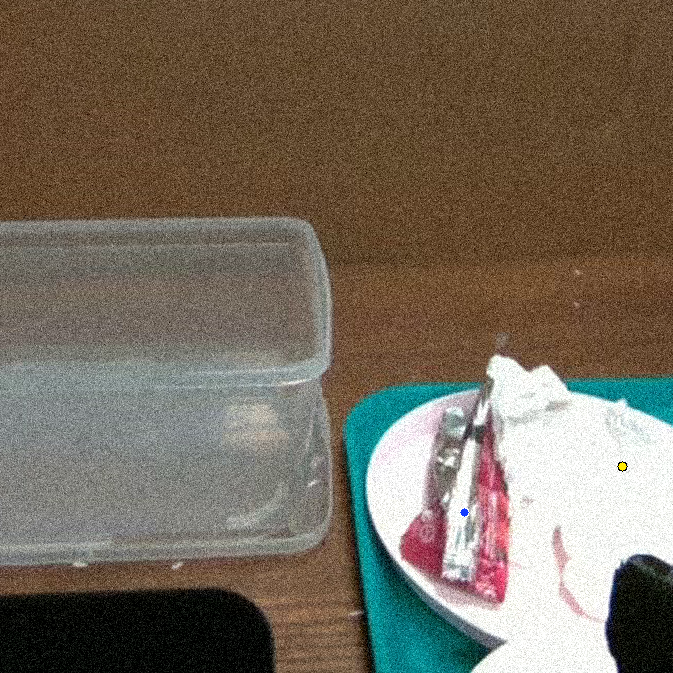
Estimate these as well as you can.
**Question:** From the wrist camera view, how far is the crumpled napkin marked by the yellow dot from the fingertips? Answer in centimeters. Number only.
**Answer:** 28.5

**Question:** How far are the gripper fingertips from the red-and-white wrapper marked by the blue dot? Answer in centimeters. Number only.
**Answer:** 21.7

